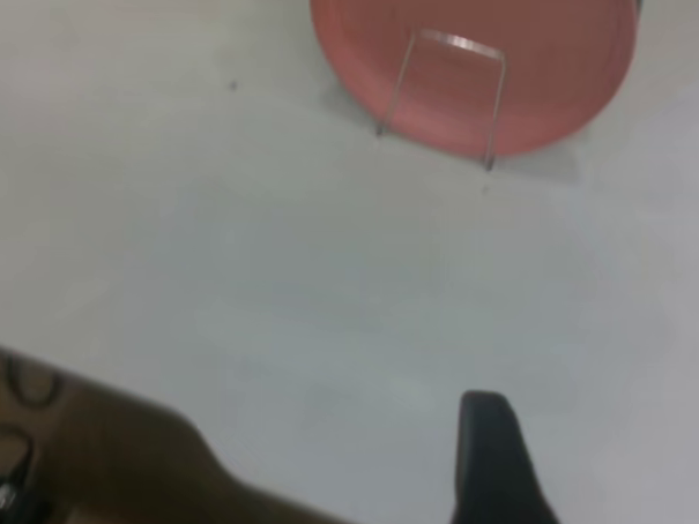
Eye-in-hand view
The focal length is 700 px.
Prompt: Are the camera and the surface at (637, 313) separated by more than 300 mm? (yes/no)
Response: yes

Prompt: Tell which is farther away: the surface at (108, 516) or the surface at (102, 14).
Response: the surface at (108, 516)

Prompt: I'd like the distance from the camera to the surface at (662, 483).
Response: approximately 418 mm

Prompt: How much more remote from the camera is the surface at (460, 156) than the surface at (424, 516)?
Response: approximately 119 mm

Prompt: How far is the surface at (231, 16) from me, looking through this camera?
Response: approximately 575 mm

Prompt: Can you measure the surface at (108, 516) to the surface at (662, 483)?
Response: approximately 938 mm

